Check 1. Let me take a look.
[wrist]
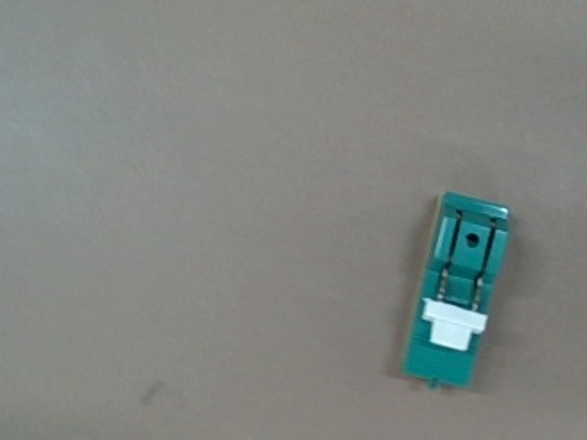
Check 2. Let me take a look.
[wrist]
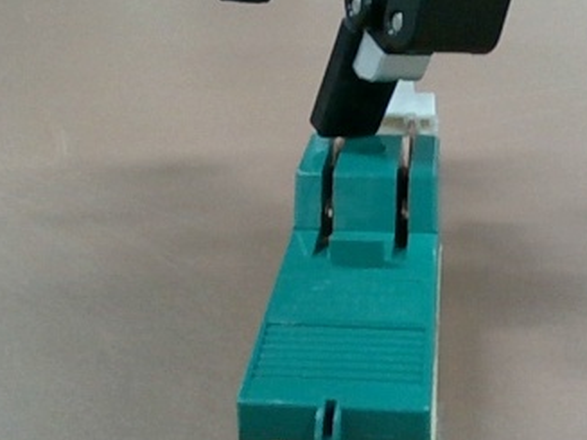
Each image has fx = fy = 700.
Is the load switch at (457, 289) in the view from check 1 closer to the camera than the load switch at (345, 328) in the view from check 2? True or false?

false

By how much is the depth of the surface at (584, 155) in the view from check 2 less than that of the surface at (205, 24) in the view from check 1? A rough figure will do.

8 in

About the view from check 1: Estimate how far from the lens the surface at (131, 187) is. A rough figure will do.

19 in

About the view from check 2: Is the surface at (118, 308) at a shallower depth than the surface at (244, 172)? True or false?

true

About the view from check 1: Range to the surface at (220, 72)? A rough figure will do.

19 in

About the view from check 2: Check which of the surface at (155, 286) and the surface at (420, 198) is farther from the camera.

the surface at (155, 286)

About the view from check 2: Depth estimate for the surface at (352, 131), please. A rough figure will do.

8 in

